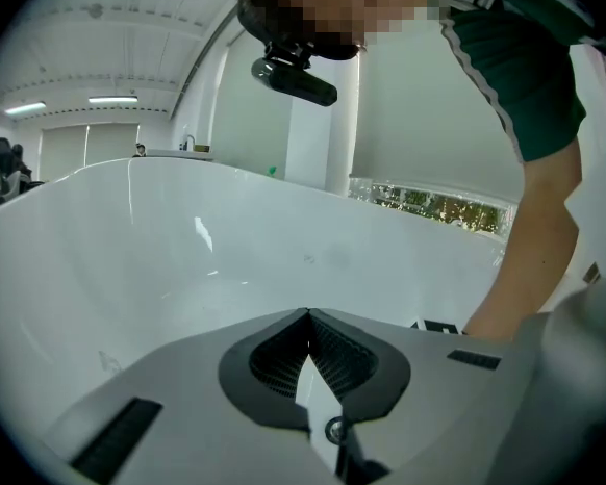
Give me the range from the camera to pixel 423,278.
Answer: 32.3 centimeters.
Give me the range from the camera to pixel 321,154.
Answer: 57.6 centimeters.
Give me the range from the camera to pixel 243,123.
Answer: 103.9 centimeters.
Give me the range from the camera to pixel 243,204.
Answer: 59.2 centimeters.
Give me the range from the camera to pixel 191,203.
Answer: 59.6 centimeters.
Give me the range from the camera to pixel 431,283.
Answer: 31.3 centimeters.
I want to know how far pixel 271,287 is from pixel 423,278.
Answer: 48.6 centimeters.
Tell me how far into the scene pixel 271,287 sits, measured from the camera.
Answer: 57.3 centimeters.
